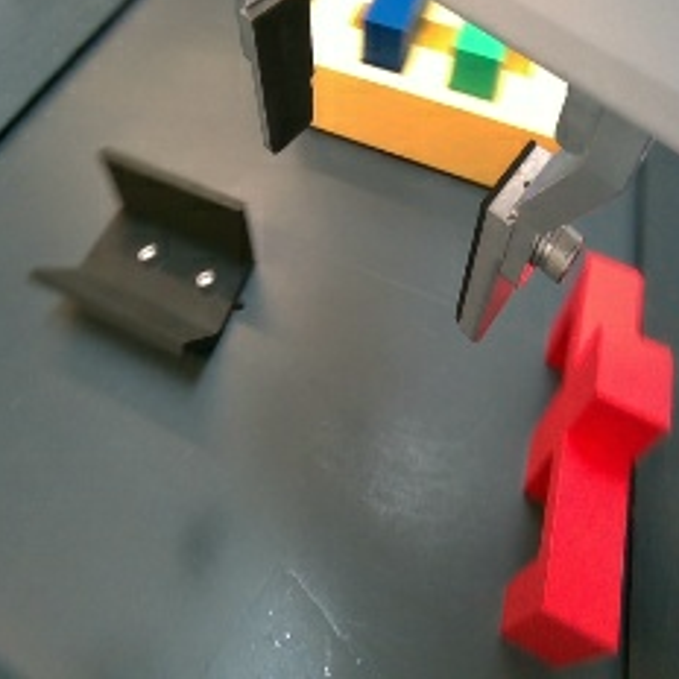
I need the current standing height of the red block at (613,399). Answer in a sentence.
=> The red block at (613,399) stands 0.10 m high.
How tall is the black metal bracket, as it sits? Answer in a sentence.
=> As it sits, the black metal bracket is 0.05 m tall.
